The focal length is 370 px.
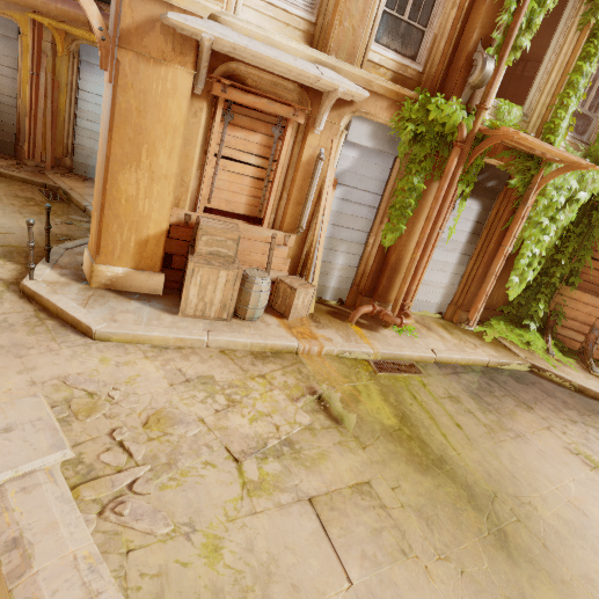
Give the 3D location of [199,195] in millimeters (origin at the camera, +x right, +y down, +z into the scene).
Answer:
(-1737, -1858, 6577)

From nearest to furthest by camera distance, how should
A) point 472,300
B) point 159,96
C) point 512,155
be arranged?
point 159,96
point 512,155
point 472,300

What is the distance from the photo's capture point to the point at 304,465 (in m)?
4.36

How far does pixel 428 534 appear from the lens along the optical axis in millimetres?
3939

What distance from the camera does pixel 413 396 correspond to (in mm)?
6171

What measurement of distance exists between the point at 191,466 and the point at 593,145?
10952 mm

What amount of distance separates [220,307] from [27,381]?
3010 millimetres

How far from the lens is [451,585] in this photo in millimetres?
3522

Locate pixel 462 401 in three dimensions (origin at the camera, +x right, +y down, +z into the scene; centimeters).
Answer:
(288, 177, 644)

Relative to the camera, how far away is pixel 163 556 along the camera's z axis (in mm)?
3207

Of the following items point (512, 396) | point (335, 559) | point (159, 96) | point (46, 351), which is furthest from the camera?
point (512, 396)

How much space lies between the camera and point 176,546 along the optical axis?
330 centimetres

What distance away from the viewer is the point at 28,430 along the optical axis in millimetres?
2514

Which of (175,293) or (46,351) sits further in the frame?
(175,293)

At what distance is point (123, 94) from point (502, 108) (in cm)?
716

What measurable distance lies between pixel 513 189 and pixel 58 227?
10430 millimetres

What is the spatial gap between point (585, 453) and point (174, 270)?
759cm

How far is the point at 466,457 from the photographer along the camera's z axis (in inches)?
203

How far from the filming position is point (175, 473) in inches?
153

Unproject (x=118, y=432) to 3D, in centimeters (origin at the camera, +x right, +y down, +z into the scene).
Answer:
(-185, 136, 410)

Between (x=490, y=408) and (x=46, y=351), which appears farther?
(x=490, y=408)

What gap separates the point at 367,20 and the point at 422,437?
6670 mm

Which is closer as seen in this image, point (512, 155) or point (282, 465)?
point (282, 465)
